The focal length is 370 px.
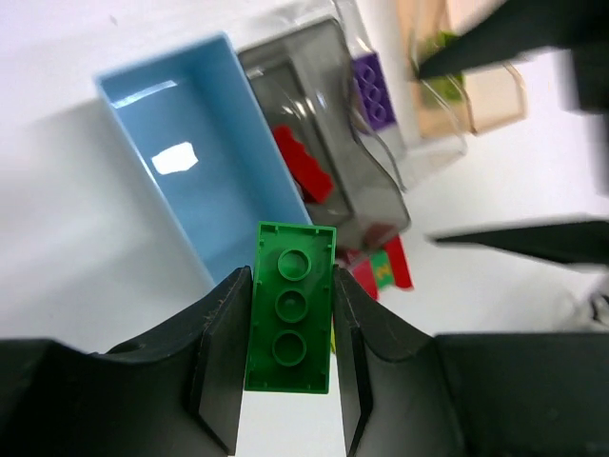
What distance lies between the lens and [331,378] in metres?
0.35

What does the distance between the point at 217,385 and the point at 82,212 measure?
203mm

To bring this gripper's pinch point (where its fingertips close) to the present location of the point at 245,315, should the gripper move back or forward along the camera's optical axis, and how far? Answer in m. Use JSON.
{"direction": "back", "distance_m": 0.019}

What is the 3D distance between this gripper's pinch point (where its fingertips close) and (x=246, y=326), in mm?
28

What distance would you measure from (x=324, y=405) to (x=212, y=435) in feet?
0.95

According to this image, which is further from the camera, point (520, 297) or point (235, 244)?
point (520, 297)

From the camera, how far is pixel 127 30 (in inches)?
9.61

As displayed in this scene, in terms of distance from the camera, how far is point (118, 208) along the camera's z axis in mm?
251

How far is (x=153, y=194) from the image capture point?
26.0 centimetres

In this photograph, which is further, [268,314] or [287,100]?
[287,100]

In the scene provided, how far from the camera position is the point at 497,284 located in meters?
0.46

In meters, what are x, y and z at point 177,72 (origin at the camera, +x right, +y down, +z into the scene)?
(-0.085, -0.102, 0.242)

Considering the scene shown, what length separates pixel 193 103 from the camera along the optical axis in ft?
0.87

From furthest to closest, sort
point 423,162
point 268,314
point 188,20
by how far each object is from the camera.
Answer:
1. point 423,162
2. point 188,20
3. point 268,314

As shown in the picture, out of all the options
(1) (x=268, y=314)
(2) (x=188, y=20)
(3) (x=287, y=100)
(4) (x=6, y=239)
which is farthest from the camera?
(3) (x=287, y=100)

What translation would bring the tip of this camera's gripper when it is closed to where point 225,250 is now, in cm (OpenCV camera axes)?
(-5.7, -0.2, 13.6)

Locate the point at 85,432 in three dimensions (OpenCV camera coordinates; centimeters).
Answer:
(-2.6, 2.3, 4.2)

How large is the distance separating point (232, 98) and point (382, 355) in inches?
8.29

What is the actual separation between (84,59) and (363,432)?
26.6 centimetres

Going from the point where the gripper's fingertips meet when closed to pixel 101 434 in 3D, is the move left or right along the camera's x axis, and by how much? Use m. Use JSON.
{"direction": "left", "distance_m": 0.019}

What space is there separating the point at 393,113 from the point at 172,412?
0.31m

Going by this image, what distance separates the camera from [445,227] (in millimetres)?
403

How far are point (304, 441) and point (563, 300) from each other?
0.43m

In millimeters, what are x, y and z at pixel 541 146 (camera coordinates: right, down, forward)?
(300, -106, 474)

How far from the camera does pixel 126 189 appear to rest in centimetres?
25.2

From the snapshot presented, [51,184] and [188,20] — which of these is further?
[188,20]

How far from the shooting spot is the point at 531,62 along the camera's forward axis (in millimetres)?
449
